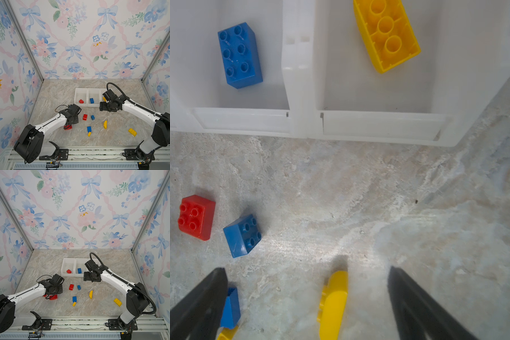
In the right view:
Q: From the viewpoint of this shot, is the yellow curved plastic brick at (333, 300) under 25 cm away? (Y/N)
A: Y
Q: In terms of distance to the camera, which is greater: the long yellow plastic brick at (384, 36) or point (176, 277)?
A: point (176, 277)
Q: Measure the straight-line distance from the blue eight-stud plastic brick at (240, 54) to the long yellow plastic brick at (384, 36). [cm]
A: 13.1 cm
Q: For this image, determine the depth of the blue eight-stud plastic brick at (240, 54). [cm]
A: 16.9 cm
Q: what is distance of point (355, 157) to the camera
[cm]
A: 20.1 cm
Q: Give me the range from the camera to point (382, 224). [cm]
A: 20.7 cm
